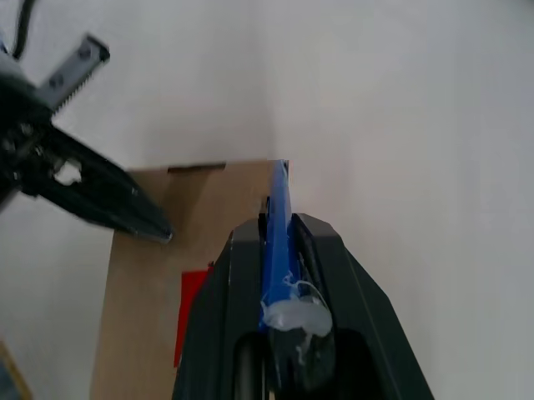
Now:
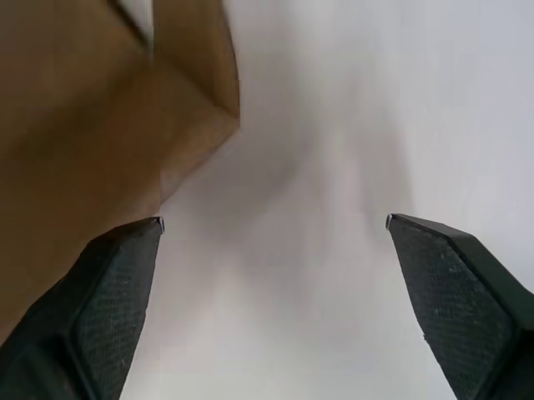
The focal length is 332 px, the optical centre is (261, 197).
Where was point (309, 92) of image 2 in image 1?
[371, 274]
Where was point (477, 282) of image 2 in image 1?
on the gripper
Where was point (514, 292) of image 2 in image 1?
on the gripper
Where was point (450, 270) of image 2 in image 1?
on the gripper
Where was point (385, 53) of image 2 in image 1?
[417, 254]
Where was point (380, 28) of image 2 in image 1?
[414, 238]
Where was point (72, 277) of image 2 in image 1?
on the gripper
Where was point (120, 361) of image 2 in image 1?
on the gripper
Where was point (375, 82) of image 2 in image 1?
[411, 272]
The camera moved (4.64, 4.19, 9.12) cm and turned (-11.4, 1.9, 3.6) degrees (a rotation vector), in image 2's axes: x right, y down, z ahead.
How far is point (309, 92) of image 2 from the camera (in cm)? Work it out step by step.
Same point in image 1: (371, 274)
Lens distortion: small
Corrected for the turn = (371, 274) rotated by (11.4, -1.9, -3.6) degrees = (359, 200)
Shift in y = 200 - 92 = 108 px
Pixels from centre = 200 - 197 = 3 px
Depth = (focal length * move down - pixels from centre * move ahead) / shift = (332 * 4.19 - 3 * 9.12) / 108 = (1391.08 - 27.36) / 108 = 1363.72 / 108 = 12.6 cm
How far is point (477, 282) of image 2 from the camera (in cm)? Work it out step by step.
Same point in image 1: it moves with the camera, so can't triangulate
Depth by eye ~ 6.3 cm
